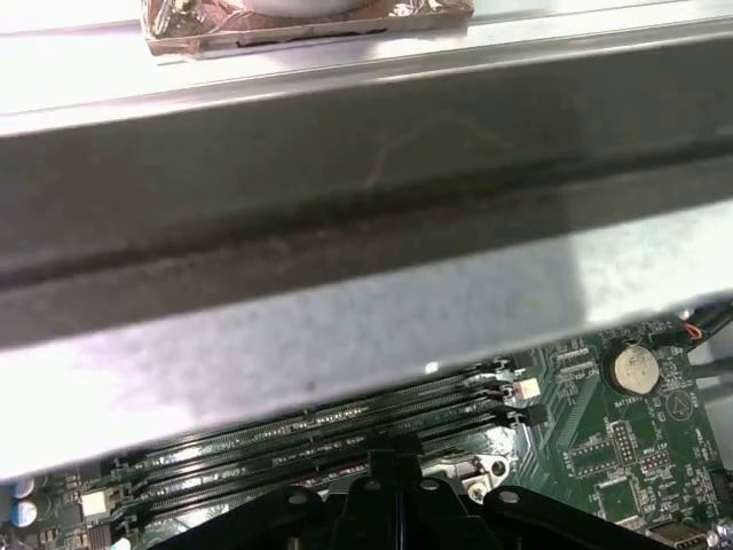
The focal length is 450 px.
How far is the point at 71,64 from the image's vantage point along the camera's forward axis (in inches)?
7.83

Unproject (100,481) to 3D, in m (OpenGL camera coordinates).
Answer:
(-0.085, -0.064, -0.143)

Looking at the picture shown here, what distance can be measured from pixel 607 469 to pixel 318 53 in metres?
0.225

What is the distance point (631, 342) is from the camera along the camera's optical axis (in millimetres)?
186

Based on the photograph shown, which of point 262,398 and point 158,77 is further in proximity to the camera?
point 158,77

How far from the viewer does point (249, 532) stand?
0.093 meters

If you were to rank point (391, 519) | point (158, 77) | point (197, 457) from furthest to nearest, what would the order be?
point (158, 77) → point (197, 457) → point (391, 519)

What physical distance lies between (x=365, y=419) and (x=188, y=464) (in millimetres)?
66

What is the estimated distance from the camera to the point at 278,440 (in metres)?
0.167

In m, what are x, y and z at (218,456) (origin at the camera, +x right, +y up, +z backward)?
(-0.054, -0.064, -0.163)

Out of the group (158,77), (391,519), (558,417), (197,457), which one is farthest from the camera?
(158,77)

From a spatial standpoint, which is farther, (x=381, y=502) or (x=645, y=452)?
(x=645, y=452)

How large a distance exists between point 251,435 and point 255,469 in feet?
0.047

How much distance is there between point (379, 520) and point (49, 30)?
9.52 inches

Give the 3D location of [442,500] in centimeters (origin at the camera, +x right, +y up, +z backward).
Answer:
(1.8, -5.1, -10.5)

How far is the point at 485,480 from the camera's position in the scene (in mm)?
171

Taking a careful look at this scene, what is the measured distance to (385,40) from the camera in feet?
0.728

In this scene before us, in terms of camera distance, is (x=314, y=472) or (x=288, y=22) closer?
(x=314, y=472)

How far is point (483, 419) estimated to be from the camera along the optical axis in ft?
0.579

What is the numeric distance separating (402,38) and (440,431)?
18.5 cm

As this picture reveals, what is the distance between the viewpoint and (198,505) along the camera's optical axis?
160 mm

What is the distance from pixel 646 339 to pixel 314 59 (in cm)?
19.8

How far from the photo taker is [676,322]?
19.3 centimetres
